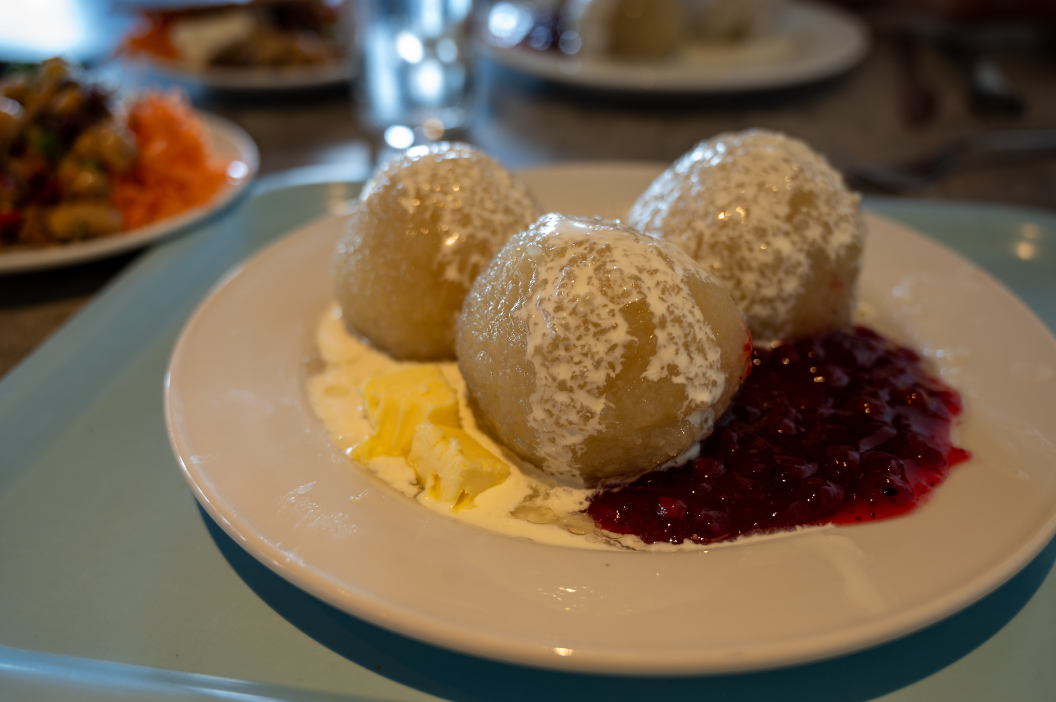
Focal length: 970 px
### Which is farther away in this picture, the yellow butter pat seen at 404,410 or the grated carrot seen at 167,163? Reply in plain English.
The grated carrot is the farther one.

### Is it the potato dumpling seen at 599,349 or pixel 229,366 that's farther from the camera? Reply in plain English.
Pixel 229,366 sits farther back.

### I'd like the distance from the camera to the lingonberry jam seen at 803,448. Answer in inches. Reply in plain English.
It's about 9 inches away.

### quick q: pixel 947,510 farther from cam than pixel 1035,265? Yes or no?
No.

